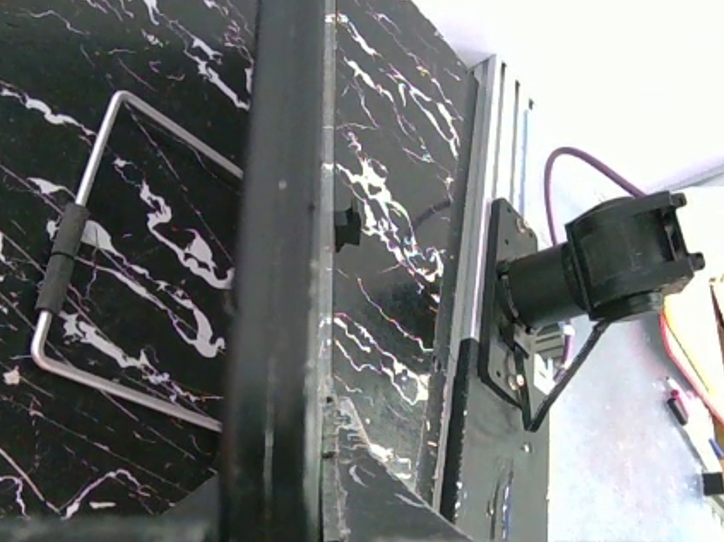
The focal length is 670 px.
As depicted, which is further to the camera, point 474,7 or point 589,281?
point 474,7

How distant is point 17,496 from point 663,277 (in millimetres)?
439

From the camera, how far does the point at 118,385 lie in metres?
0.287

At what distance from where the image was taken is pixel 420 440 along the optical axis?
0.446 m

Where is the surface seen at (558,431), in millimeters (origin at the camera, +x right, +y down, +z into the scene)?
(174, 143, 593)

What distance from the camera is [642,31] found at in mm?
743

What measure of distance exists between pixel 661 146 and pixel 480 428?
1.839ft

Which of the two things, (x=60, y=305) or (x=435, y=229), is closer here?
(x=60, y=305)

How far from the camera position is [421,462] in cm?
45.5

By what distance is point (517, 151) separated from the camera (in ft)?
2.372

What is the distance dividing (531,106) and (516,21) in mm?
102

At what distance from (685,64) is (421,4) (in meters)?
0.308

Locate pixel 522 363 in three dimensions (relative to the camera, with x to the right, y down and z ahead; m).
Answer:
(0.132, 0.077, 0.557)

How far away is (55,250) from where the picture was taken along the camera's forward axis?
11.36 inches

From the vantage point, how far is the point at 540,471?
0.543m

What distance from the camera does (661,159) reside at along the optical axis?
91.2cm

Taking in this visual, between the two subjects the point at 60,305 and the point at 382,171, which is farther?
the point at 382,171
